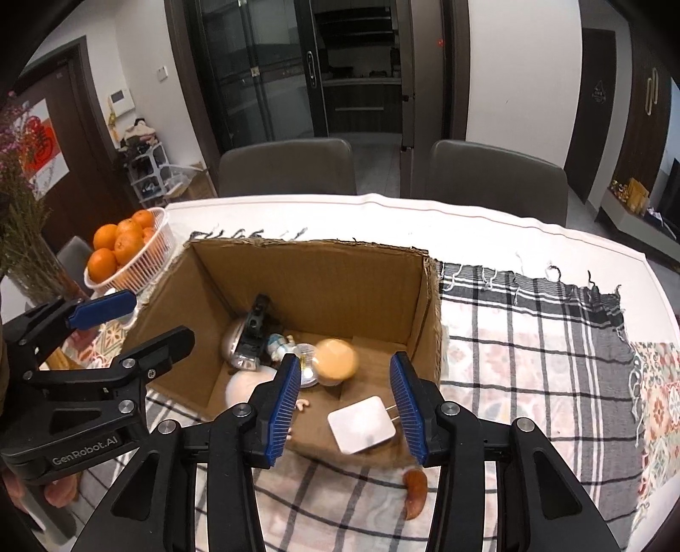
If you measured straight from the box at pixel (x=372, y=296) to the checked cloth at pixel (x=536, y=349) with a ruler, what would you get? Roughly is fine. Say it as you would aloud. twenty-four centimetres
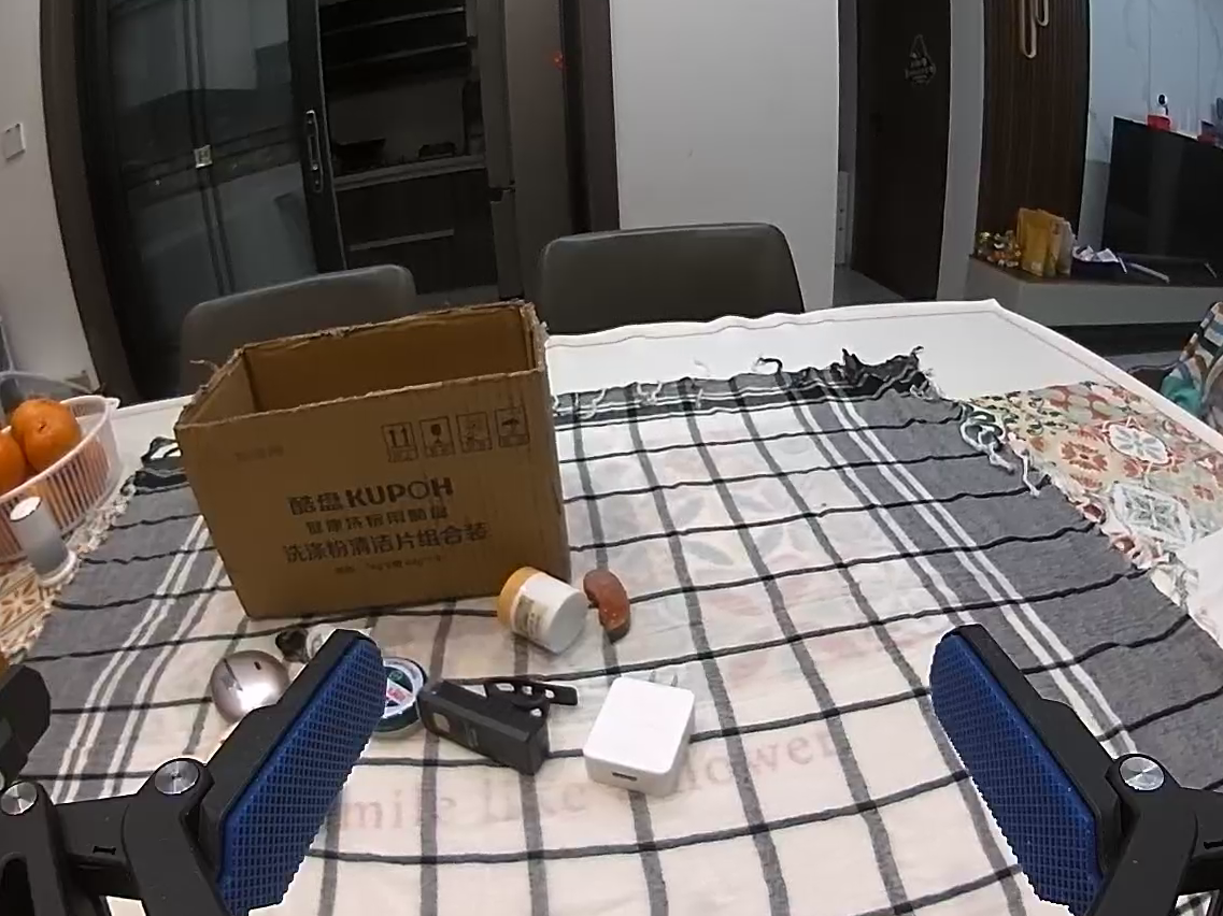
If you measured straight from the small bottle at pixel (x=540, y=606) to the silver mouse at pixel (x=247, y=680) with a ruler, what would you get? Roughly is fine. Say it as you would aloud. eighteen centimetres
